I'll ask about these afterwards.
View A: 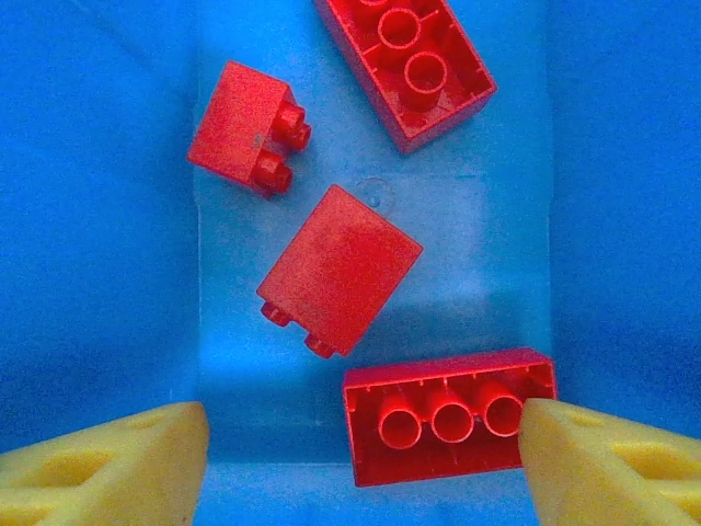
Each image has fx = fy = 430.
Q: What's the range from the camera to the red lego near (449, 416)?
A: 5.1 inches
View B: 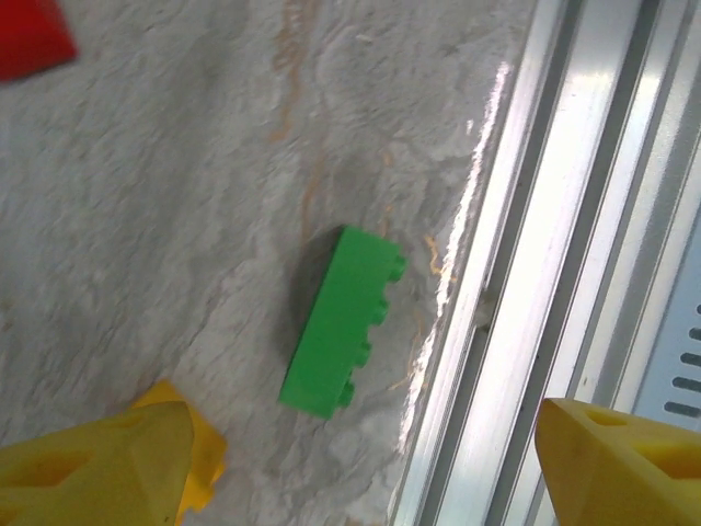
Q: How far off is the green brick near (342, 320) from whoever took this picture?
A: 5.6 inches
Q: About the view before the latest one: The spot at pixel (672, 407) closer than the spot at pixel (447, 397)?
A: yep
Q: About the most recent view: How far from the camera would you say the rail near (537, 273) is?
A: 6.8 inches
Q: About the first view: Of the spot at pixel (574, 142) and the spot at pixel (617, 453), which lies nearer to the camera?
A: the spot at pixel (617, 453)
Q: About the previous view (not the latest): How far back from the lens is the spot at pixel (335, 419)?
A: 5.9 inches
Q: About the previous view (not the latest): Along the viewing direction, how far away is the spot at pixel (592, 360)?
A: 5.0 inches
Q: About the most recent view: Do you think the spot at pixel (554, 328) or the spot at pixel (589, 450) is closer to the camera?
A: the spot at pixel (589, 450)
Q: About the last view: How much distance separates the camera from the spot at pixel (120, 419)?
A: 3.2 inches
